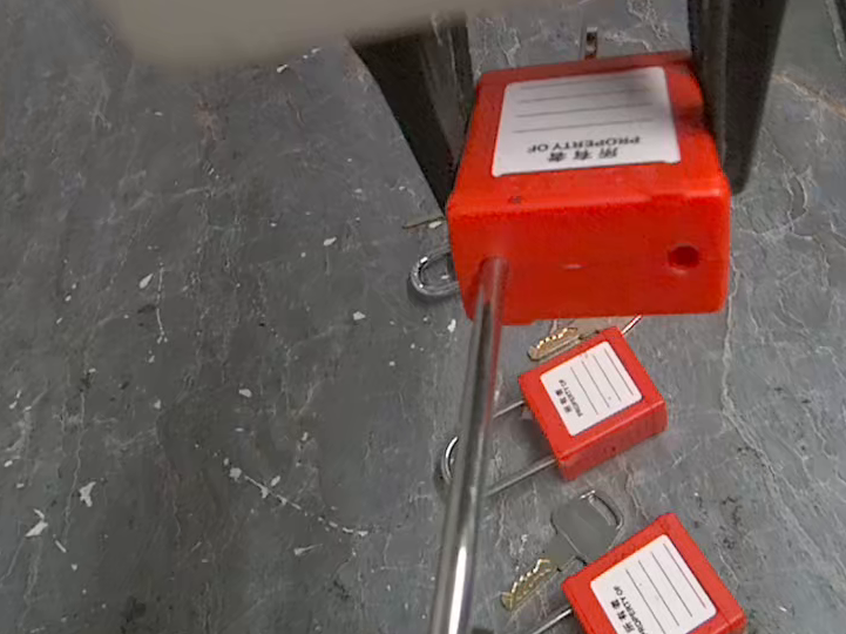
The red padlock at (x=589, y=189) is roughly 3.8 cm across.
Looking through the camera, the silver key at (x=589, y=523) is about 29.1 cm away.
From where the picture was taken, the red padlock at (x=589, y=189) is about 11.2 cm away.
